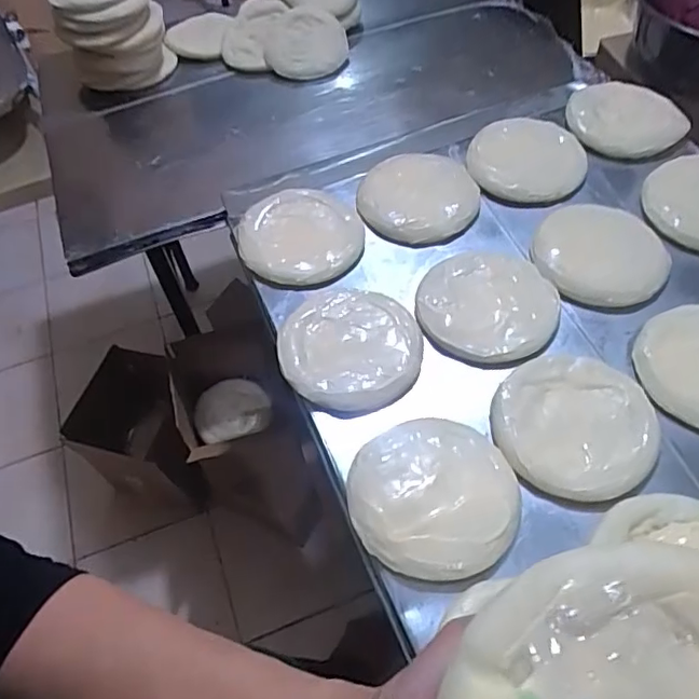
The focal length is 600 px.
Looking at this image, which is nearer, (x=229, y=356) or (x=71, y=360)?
(x=229, y=356)

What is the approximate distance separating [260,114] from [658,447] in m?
0.79

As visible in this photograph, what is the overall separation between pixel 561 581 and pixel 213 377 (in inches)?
41.20

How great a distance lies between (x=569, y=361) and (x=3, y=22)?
223.7 centimetres

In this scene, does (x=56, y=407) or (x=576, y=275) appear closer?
(x=576, y=275)

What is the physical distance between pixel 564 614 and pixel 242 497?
1.06 m

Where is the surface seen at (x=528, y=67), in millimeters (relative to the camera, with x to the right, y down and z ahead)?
(298, -472, 1004)

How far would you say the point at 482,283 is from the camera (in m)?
0.67

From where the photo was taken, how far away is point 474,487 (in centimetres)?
51.5

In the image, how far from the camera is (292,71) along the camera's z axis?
1050 mm

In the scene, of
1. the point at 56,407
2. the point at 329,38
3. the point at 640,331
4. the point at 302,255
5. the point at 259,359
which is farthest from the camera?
the point at 56,407

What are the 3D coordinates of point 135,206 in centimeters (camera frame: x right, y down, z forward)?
(-38.9, -25.9, 109.0)

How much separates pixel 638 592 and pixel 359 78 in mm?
999

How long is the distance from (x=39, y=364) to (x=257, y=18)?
1.14m

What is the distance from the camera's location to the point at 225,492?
4.124 ft

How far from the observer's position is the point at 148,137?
1.03 metres

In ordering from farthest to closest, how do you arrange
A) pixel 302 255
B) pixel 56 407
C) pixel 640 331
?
pixel 56 407
pixel 302 255
pixel 640 331

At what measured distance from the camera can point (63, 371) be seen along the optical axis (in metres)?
1.68

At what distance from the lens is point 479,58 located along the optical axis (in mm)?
1029

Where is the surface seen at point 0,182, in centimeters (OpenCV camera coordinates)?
(-119.0, -56.8, 204.7)

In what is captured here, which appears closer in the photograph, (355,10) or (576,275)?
(576,275)

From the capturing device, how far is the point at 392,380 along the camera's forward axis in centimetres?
60.1

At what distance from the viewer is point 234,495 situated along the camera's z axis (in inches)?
48.25
